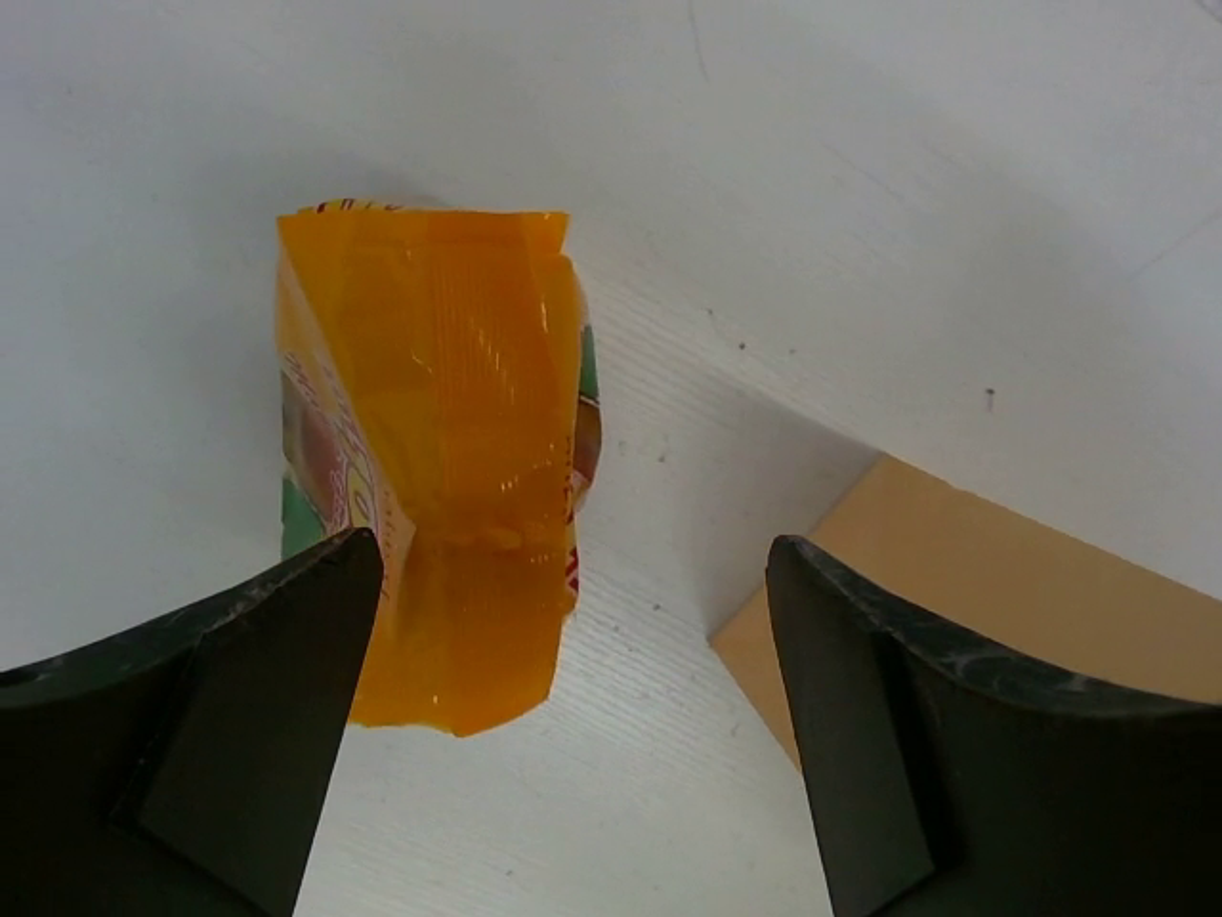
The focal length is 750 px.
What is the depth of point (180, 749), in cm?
8.2
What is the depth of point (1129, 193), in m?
0.30
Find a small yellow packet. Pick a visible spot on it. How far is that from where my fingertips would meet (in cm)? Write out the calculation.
Where the fingertips would meet: at (569, 550), depth: about 14.9 cm
Small yellow packet: at (443, 425), depth: about 14.7 cm
Forward = object depth - fingertip depth = 14.7 - 14.9 = -0.2 cm
Right of the fingertips: about -2.5 cm
Down from the fingertips: about -2.5 cm
Total distance = sqrt(forward^2 + right^2 + down^2) = sqrt((-0.2)^2 + (-2.5)^2 + (-2.5)^2) = 3.5 cm
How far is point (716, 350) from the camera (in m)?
0.30
